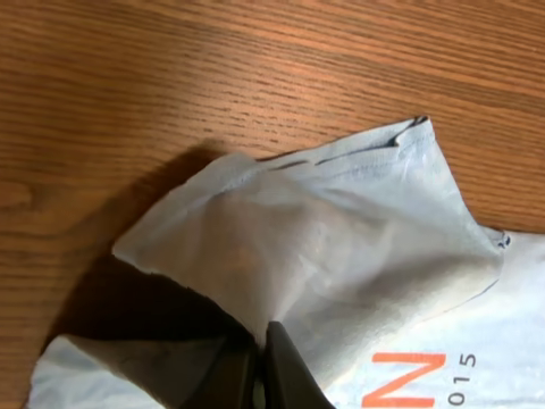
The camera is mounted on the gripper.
Prompt: Check: point (445,303) nearer than 60cm to camera?
Response: Yes.

Prompt: Estimate the camera's range to point (537,384). (in centimeters)
Response: 27.8cm.

Prompt: Give me the range from the camera to point (195,176). (in centimeters)
Response: 18.7cm.

Prompt: Has point (472,68) got more than 50cm of space between it and the camera?
Response: No.

Prompt: Tell me how far it is between point (195,176) and point (517,84). (in centimeters)
Response: 19.7cm.

